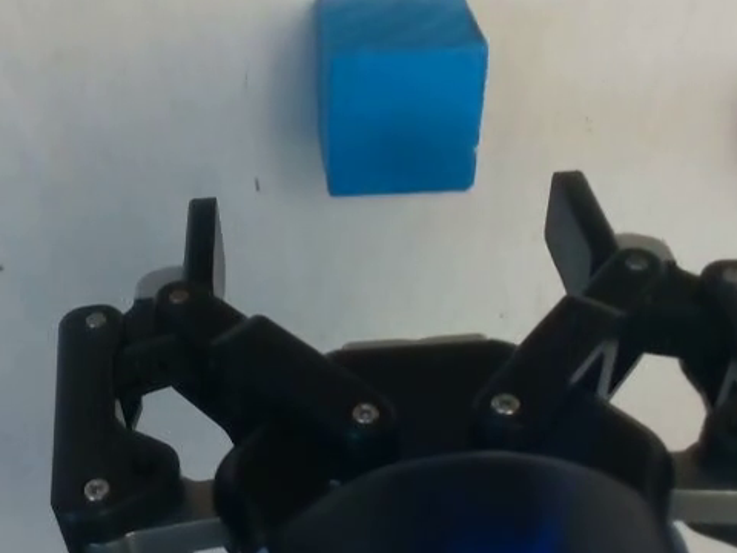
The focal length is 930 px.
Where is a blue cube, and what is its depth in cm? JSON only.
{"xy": [399, 92], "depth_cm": 28.3}
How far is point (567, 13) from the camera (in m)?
0.324
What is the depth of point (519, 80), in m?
0.339
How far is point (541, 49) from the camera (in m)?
0.332
